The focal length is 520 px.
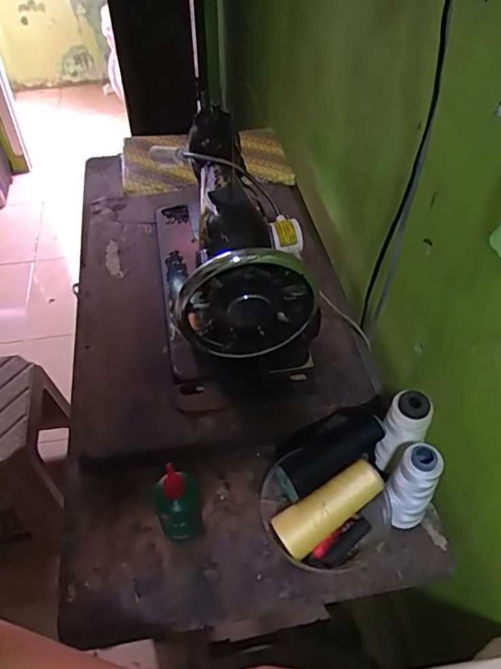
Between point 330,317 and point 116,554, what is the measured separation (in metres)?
0.383

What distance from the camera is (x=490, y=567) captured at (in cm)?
54.6

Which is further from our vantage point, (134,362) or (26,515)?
(26,515)

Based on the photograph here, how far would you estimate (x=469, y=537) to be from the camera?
0.573 meters

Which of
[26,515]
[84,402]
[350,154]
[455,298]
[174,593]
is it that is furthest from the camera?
[26,515]

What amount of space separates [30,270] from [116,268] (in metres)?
1.460

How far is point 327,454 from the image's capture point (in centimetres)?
51.1

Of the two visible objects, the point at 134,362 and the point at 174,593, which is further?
the point at 134,362

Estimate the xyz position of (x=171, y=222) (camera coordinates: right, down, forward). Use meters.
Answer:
(-0.128, -0.183, 0.857)

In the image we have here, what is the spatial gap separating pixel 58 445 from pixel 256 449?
1.025 metres

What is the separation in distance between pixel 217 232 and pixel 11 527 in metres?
0.886

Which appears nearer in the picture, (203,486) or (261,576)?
(261,576)

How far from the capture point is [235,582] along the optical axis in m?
0.514

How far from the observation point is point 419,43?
1.932 feet

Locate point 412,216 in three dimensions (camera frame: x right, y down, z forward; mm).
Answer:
(182, -133, 593)

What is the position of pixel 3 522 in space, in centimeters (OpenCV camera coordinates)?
(-50.8, 38.7, 108.1)

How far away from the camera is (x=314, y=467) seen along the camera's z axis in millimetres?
510

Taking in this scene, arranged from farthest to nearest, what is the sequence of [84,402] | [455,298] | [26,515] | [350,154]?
[26,515] → [350,154] → [84,402] → [455,298]

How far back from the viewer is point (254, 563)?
526 mm

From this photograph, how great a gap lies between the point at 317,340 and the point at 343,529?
24.7 centimetres

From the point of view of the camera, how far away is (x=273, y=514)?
0.513m

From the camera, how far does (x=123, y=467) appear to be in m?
0.582

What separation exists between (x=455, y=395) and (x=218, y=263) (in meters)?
0.304
